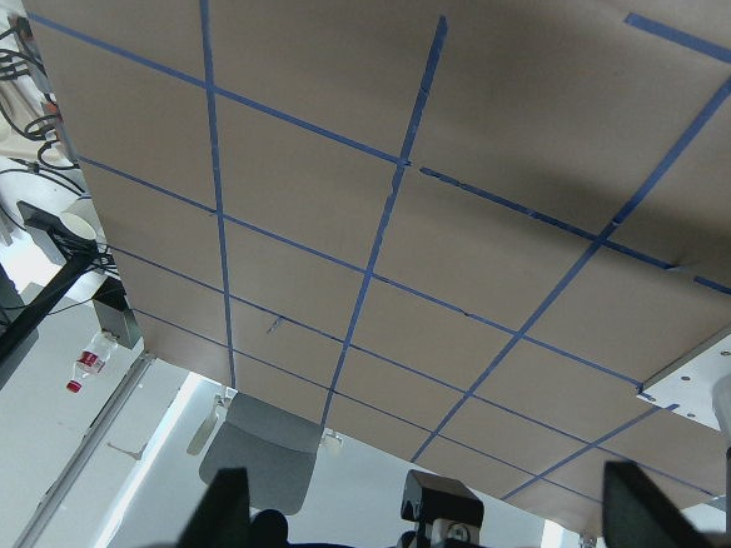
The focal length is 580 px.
- How far away from the viewer does the spot at (187,265) sit?
- ~104.2 cm
- Give me the depth of the spot at (527,143).
- ~57.8 cm
- What's the distance from my viewpoint to the spot at (633,539)?
- ~12.7 cm
- Need to know if the spot at (233,135) is further from the camera than the spot at (620,45).
- yes
- how far away is the spot at (6,70) from the camera in this shot
- ~86.5 cm
- How far off is the spot at (527,143) from the spot at (633,539)?
- ~50.0 cm
- Has the spot at (510,416) got more than 160 cm of space between it and the camera?
- no
